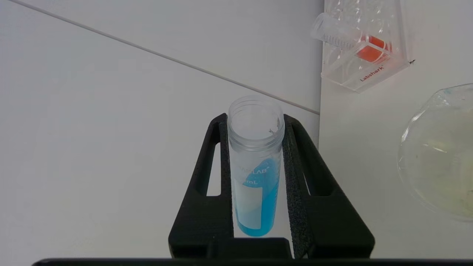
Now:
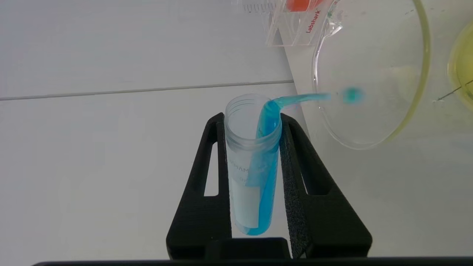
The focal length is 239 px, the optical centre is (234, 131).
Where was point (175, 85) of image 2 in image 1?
[214, 72]
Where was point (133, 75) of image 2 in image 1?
[178, 45]
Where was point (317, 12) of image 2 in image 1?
[380, 68]
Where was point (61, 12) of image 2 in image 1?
out of view
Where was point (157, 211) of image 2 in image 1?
[158, 187]
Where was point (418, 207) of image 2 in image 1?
out of view
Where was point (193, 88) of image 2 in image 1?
[229, 82]
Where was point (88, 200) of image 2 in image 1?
[93, 150]
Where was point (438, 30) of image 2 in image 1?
out of view
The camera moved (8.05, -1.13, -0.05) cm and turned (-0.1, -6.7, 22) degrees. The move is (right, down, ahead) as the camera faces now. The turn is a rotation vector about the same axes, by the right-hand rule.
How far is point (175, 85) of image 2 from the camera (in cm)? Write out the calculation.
Same point in image 1: (214, 72)
Lens distortion: small
Corrected for the turn = (214, 72) rotated by (0.1, 6.7, -22) degrees = (221, 78)
Parallax in x = 221 - 175 = 46 px
Pixels from centre = 221 - 234 = -13 px
Depth = (focal length * move right - pixels from centre * move ahead) / parallax = (239 * 8.05 - (-13) * (-0.05)) / 46 = (1923.95 - 0.65) / 46 = 1923.3 / 46 = 41.8 cm
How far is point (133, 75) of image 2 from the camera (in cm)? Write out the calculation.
Same point in image 1: (178, 45)
Lens distortion: small
Corrected for the turn = (178, 45) rotated by (0.1, 6.7, -22) degrees = (179, 68)
Parallax in x = 179 - 133 = 46 px
Pixels from centre = 179 - 234 = -55 px
Depth = (focal length * move right - pixels from centre * move ahead) / parallax = (239 * 8.05 - (-55) * (-0.05)) / 46 = (1923.95 - 2.75) / 46 = 1921.2 / 46 = 41.8 cm
